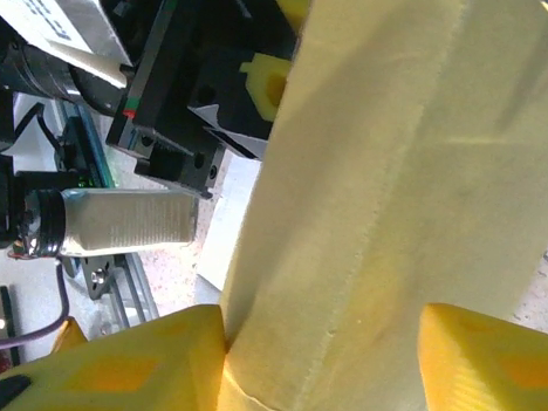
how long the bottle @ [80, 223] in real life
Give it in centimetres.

around 11.1 cm

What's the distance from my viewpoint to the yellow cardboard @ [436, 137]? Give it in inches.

around 2.9 in

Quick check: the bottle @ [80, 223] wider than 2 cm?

yep

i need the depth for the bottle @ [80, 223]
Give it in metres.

around 0.285 m

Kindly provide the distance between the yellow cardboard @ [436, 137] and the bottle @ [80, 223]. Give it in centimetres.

around 27.1 cm

